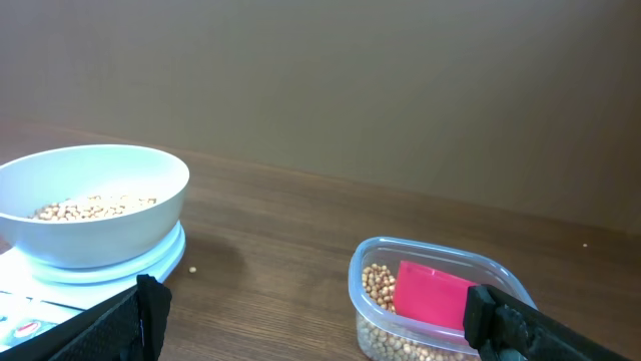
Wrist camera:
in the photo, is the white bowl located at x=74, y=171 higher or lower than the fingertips The white bowl located at x=74, y=171 is higher in the photo.
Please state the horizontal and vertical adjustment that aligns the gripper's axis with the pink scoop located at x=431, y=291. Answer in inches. The sideways and vertical offset from the gripper's axis to the pink scoop located at x=431, y=291 is 4 in right and 5 in down.
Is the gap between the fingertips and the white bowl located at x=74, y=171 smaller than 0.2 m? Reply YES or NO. NO
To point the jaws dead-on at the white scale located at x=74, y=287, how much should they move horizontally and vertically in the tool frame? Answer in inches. The in-plane displacement from the gripper axis to the white scale located at x=74, y=287 amounts to 9 in left and 5 in down.
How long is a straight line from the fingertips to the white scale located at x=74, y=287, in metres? About 0.29 m.
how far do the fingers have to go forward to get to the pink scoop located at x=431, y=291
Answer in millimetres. 135 mm forward.
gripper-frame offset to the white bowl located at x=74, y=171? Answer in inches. The TCP reaches the white bowl located at x=74, y=171 after a tool-frame translation of 11 in left, 3 in down and 10 in forward.
